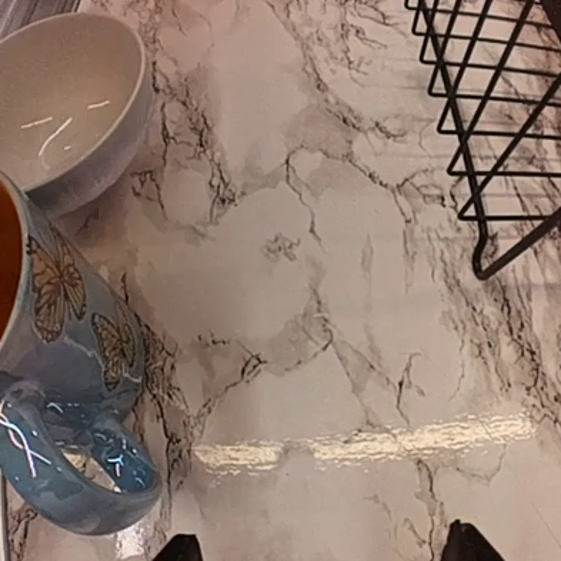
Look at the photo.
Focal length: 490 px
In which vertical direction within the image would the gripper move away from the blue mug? down
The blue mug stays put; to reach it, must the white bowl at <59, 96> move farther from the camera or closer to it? closer
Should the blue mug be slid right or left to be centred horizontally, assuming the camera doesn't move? right
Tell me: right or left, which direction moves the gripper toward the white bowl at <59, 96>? left
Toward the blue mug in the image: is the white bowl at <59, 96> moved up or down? down
